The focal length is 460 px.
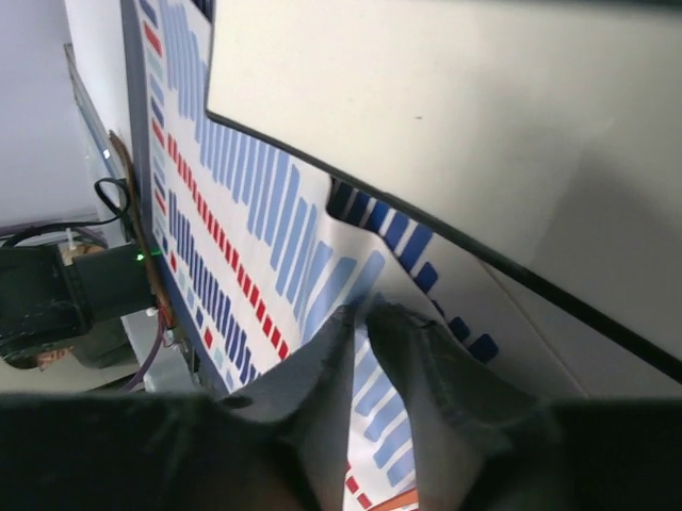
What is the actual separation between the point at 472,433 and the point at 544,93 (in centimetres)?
5.7

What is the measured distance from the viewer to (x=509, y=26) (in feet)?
0.25

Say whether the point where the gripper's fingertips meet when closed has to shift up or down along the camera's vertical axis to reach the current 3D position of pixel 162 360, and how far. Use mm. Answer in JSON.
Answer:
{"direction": "down", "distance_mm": 86}

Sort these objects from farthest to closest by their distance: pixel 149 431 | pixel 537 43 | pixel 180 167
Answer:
pixel 180 167 → pixel 537 43 → pixel 149 431

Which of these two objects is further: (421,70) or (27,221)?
(27,221)

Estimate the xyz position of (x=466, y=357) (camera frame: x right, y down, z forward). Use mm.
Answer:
(27, 22, 97)

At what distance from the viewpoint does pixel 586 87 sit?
68 mm

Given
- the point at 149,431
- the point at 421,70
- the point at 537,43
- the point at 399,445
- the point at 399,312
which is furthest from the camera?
the point at 399,445

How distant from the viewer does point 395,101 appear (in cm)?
10.4

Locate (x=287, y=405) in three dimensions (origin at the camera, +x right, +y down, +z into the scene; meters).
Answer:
(-0.008, 0.023, 0.072)

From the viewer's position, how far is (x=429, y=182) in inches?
4.04

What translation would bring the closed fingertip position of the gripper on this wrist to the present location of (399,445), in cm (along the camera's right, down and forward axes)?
(0.6, 4.4, 0.1)

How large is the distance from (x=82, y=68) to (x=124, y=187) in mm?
172

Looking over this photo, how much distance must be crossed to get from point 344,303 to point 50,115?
0.62 m

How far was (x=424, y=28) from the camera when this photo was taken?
0.09 meters

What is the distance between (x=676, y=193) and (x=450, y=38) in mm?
50

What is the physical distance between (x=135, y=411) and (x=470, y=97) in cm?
7.8

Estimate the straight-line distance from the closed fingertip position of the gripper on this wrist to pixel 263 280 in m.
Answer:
0.09

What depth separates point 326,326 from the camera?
0.12 m

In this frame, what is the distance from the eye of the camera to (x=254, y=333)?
0.25 metres

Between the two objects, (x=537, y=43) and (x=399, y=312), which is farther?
(x=399, y=312)

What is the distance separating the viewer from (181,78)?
23.9 cm

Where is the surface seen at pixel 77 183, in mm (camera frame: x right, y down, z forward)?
(-386, -106, 715)

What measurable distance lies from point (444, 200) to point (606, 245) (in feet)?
0.12

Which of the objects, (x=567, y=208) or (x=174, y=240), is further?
(x=174, y=240)

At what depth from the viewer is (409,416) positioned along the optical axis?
0.13m

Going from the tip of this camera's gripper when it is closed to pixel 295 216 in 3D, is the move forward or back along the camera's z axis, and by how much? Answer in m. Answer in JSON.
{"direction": "forward", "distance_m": 0.025}
